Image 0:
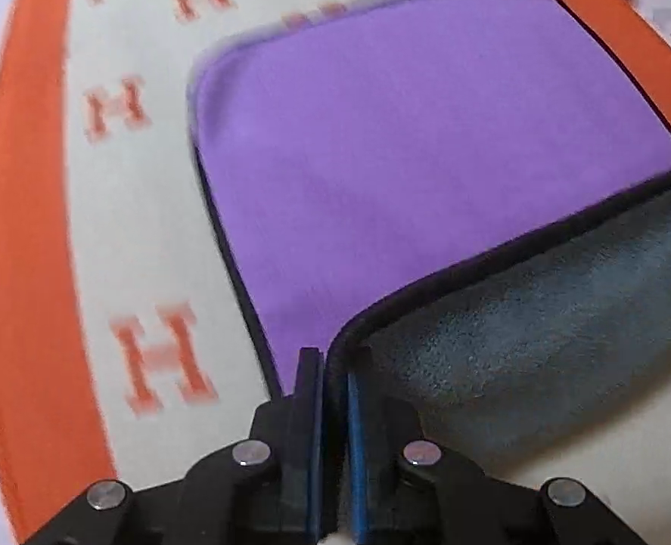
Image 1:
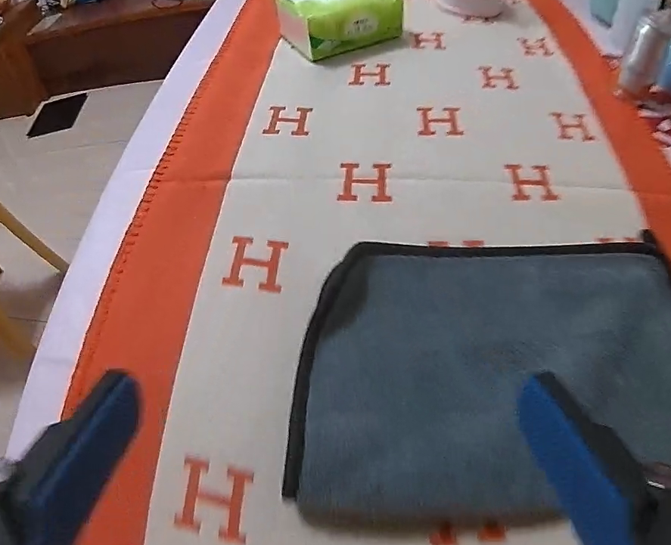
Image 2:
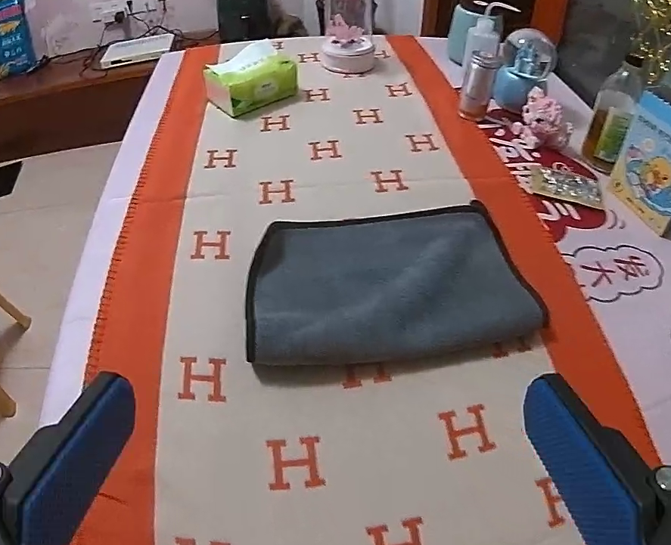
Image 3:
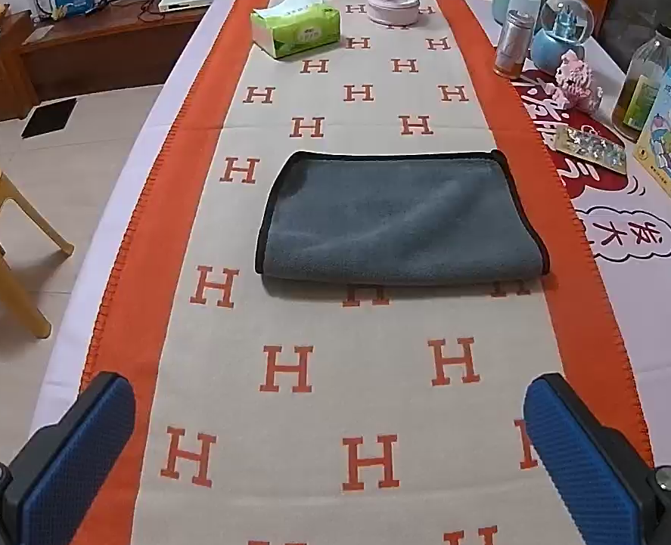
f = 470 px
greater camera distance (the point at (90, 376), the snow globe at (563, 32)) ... The snow globe at (563, 32)
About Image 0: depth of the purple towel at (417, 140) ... 24 cm
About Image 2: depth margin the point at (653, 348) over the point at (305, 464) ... 7 cm
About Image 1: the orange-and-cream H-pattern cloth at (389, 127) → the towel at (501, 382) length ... 27 cm
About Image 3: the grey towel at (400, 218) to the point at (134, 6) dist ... 215 cm
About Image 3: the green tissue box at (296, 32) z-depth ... 72 cm
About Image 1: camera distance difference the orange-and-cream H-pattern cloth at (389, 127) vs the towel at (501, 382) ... 16 cm
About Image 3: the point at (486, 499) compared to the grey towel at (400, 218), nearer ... The point at (486, 499)
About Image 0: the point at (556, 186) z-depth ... 23 cm
